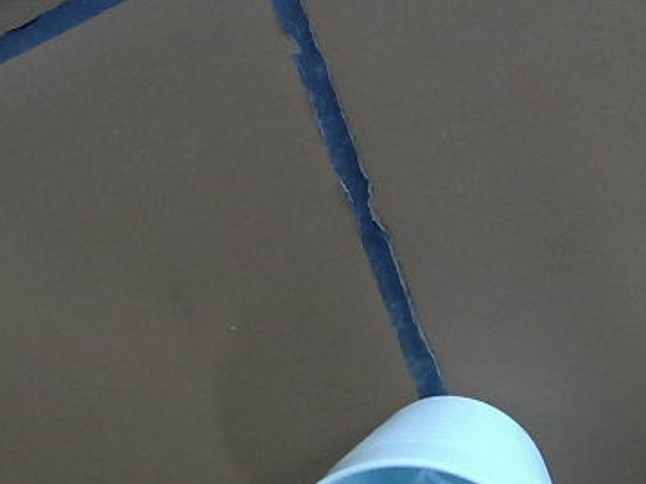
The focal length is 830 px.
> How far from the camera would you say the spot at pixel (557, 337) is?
10.4in
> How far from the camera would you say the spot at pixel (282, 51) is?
10.8in
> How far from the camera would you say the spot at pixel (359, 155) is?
10.7in
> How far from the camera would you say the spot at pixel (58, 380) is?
12.4in
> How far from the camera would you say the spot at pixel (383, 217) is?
10.8in
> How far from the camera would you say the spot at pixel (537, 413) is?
10.6in
